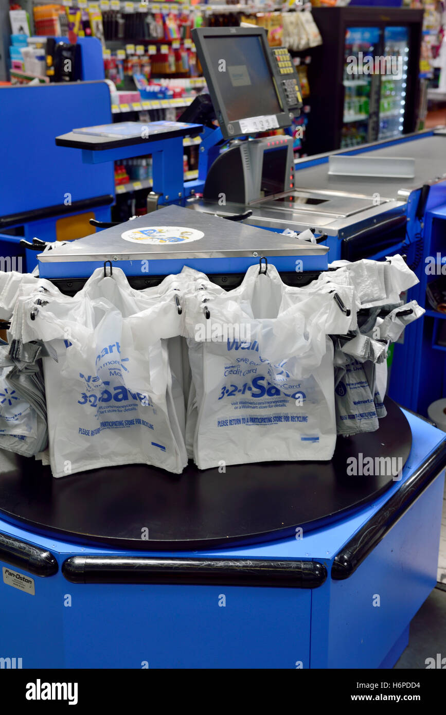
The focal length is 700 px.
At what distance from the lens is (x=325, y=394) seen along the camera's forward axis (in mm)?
1767

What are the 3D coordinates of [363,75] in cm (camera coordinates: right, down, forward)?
(161, -323, 807)

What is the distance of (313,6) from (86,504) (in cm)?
691

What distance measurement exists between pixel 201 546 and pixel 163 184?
1.81 meters

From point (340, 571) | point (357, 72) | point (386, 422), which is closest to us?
point (340, 571)

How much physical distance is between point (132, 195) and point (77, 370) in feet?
15.8

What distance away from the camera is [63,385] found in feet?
5.56

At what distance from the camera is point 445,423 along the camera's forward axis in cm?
357

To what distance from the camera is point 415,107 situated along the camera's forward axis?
28.2 feet

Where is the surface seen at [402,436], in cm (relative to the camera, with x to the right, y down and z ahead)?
(52, 23, 204)

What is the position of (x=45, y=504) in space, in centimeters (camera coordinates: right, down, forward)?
(-43, 36, 171)

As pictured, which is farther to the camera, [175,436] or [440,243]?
[440,243]

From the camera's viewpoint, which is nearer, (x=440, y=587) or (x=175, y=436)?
(x=175, y=436)

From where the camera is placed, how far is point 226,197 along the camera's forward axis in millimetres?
3148

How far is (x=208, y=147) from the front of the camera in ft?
10.5

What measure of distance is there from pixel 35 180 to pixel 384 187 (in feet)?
6.31

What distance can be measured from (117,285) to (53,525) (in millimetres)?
582

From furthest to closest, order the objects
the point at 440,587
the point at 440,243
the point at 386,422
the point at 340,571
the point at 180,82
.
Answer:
the point at 180,82
the point at 440,243
the point at 440,587
the point at 386,422
the point at 340,571

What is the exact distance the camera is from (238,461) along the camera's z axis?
186cm

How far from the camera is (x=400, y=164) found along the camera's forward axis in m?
3.82

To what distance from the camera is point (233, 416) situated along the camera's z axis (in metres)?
1.79

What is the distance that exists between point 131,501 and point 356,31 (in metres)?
7.19
